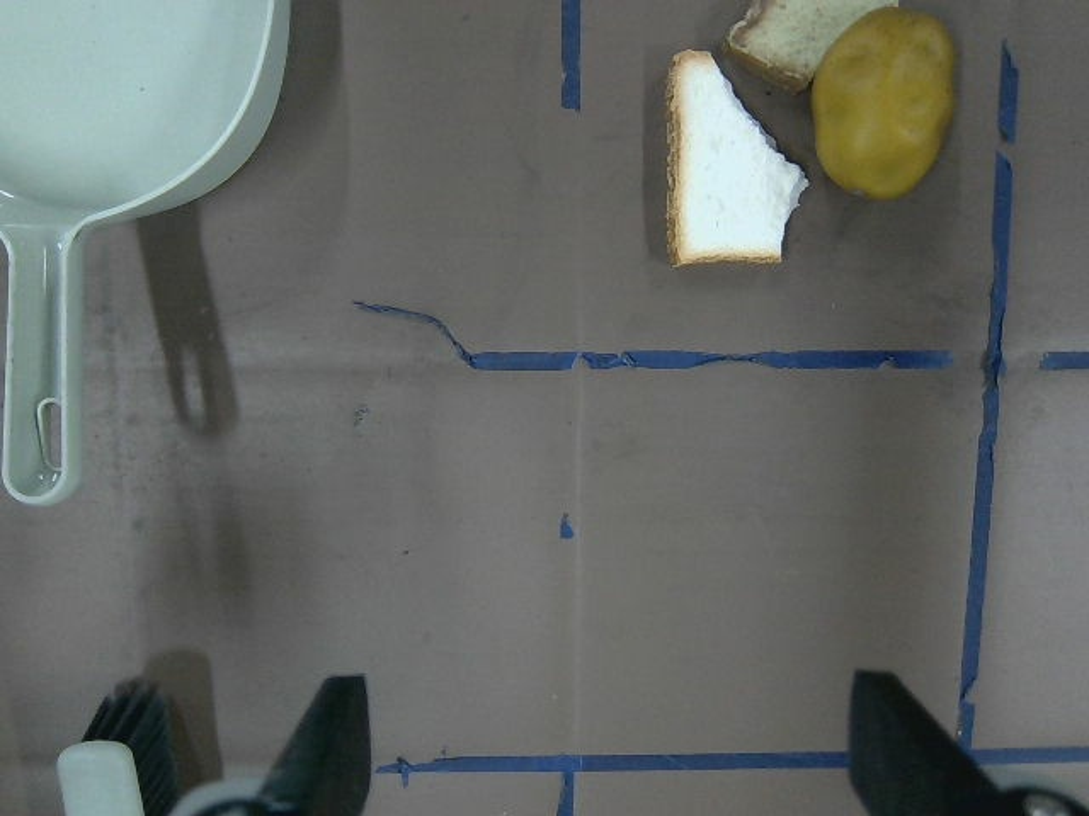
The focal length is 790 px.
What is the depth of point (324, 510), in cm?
44.7
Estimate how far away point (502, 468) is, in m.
0.445
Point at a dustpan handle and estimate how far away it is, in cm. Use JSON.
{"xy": [43, 366], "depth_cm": 36.0}
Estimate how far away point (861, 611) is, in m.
0.460
